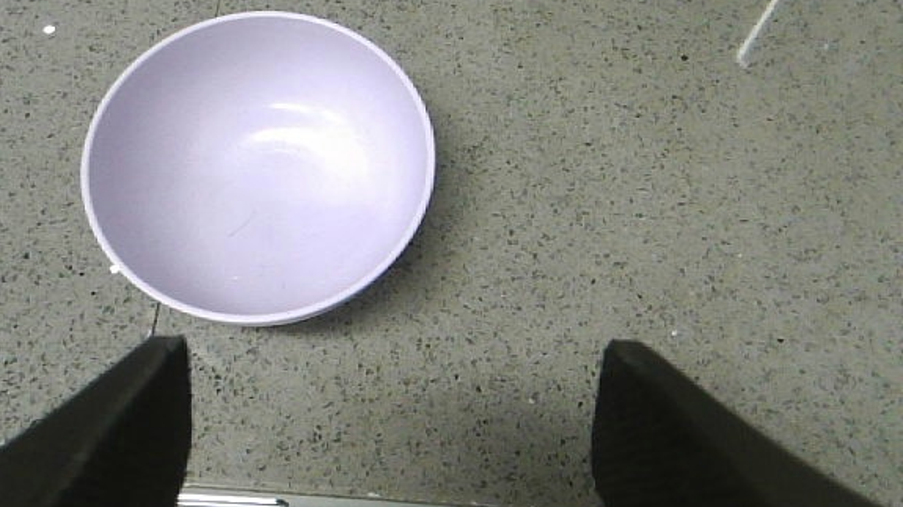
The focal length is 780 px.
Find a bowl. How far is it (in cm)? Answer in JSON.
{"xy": [259, 171], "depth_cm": 34.7}
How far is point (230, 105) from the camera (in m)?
0.344
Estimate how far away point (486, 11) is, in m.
0.402
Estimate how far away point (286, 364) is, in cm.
32.4
